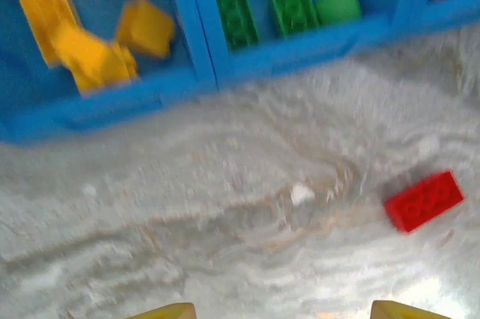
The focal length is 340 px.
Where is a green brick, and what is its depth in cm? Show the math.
Location: (295, 13)
Opposite edges: (274, 15), (313, 5)
Span in the image = √((313 − 274)² + (15 − 5)²) = 40 px
Actual span ≈ 3.3 cm
Depth = focal length × actual span / span in the image = 340 × 3.3 / 40 = 28.1 cm
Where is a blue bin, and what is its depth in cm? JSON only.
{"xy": [43, 107], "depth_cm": 22.4}
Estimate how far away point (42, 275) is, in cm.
27.3
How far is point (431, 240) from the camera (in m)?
0.318
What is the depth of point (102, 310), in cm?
27.8
